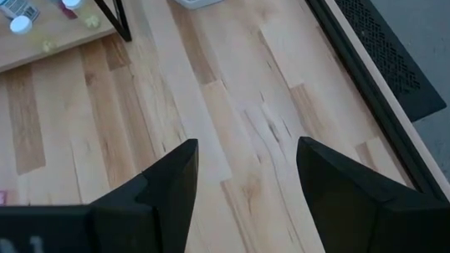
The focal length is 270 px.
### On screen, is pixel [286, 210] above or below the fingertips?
below

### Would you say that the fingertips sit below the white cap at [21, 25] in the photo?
yes

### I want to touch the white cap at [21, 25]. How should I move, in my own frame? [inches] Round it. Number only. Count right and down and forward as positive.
(-11, -1, +11)

